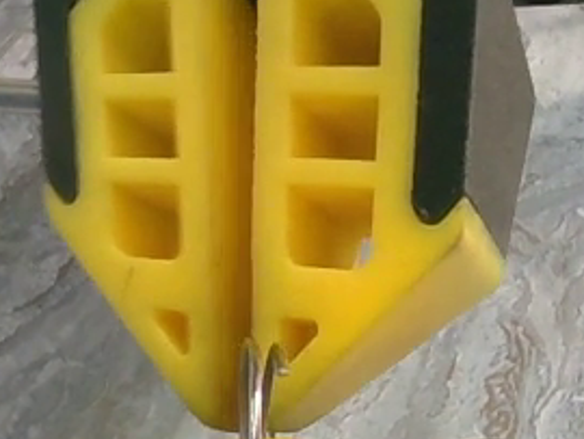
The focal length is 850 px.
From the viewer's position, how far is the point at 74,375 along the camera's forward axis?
0.328 m

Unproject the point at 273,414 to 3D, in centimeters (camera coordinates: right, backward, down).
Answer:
(-0.2, -10.3, 2.3)

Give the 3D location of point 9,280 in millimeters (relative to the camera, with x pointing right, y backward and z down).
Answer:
(-125, -370, 27)

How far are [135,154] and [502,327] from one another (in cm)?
23.7

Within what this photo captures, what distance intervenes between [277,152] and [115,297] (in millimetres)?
30

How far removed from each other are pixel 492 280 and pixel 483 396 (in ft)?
0.660

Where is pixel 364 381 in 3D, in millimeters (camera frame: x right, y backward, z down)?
(9, -112, 21)

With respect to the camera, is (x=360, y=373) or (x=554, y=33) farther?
(x=554, y=33)

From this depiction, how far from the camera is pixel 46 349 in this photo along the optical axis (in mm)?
339

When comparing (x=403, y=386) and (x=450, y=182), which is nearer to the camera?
(x=450, y=182)

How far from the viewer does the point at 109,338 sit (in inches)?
13.36

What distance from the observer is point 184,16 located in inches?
4.04

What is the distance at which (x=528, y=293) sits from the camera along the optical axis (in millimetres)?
332

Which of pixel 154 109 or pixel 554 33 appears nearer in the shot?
pixel 154 109

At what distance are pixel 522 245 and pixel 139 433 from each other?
167mm

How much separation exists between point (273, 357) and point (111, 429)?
225 mm

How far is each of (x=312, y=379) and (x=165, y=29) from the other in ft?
0.158

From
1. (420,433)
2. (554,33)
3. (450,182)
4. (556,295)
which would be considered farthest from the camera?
(554,33)

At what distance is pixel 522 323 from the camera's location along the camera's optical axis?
32.2 cm

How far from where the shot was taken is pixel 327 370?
10.1cm

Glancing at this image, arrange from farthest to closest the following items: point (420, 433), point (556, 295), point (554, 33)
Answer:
point (554, 33), point (556, 295), point (420, 433)

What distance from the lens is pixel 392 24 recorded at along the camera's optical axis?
9.3 cm

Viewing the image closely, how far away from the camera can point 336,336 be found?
10.0 centimetres
